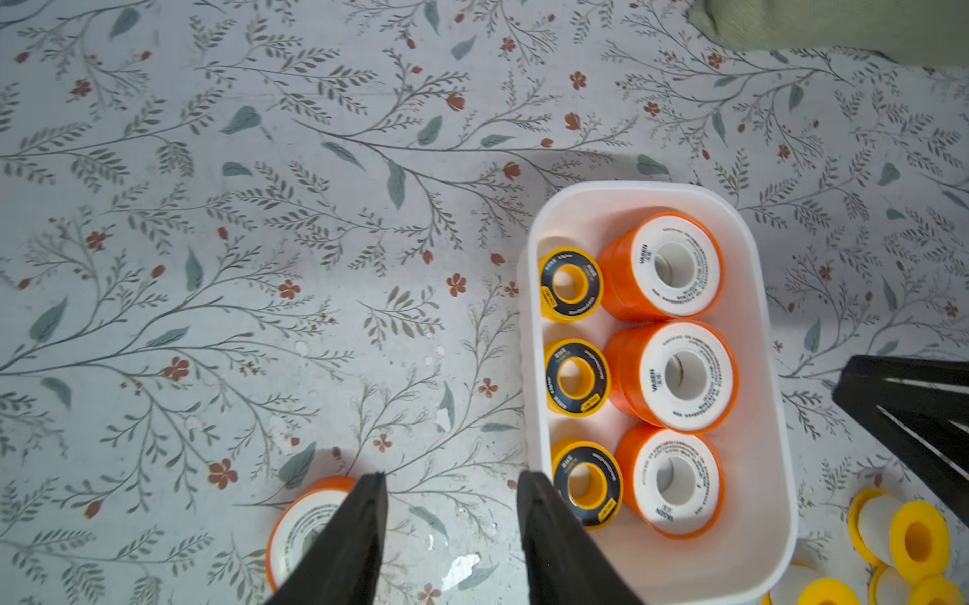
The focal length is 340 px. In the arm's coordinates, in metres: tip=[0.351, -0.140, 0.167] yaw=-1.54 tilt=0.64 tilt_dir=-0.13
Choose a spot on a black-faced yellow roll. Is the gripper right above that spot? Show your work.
Black-faced yellow roll: at (587, 477)
Where the gripper would land: (436, 407)
Offset right in the picture ≈ 0.111 m
Offset up in the picture ≈ -0.048 m
Picture right, in the arm's axes = (cos(yaw), sin(yaw)) = (cos(-1.54), sin(-1.54)) = (0.031, -1.000)
Picture up, in the arm's axes = (-sin(yaw), cos(yaw)) = (1.000, 0.031)
Move = offset right · picture right + offset up · picture up = 0.111 · (0.031, -1.000) + (-0.048) · (1.000, 0.031) = (-0.045, -0.112) m
Goal = tip + move = (0.351, -0.140) + (-0.045, -0.112) = (0.306, -0.252) m
Length of the move = √((-0.045)² + (-0.112)²) = 0.121 m
Lined up (within 0.02 m)? 0.121 ≥ 0.02, so no
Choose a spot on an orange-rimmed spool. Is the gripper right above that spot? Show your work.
Orange-rimmed spool: at (311, 511)
Where the gripper would land: (436, 407)
Offset right in the picture ≈ -0.080 m
Offset up in the picture ≈ -0.056 m
Picture right, in the arm's axes = (cos(yaw), sin(yaw)) = (cos(-1.54), sin(-1.54)) = (0.031, -1.000)
Picture up, in the arm's axes = (-sin(yaw), cos(yaw)) = (1.000, 0.031)
Move = offset right · picture right + offset up · picture up = -0.080 · (0.031, -1.000) + (-0.056) · (1.000, 0.031) = (-0.058, 0.078) m
Goal = tip + move = (0.351, -0.140) + (-0.058, 0.078) = (0.293, -0.062) m
Length of the move = √((-0.058)² + 0.078²) = 0.097 m
Lined up (within 0.02 m)? 0.097 ≥ 0.02, so no
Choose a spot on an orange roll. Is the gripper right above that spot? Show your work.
Orange roll: at (661, 265)
Where the gripper would land: (436, 407)
Offset right in the picture ≈ 0.164 m
Offset up in the picture ≈ 0.097 m
Picture right, in the arm's axes = (cos(yaw), sin(yaw)) = (cos(-1.54), sin(-1.54)) = (0.031, -1.000)
Picture up, in the arm's axes = (-sin(yaw), cos(yaw)) = (1.000, 0.031)
Move = offset right · picture right + offset up · picture up = 0.164 · (0.031, -1.000) + 0.097 · (1.000, 0.031) = (0.102, -0.161) m
Goal = tip + move = (0.351, -0.140) + (0.102, -0.161) = (0.453, -0.301) m
Length of the move = √(0.102² + (-0.161)²) = 0.191 m
Lined up (within 0.02 m)? 0.191 ≥ 0.02, so no
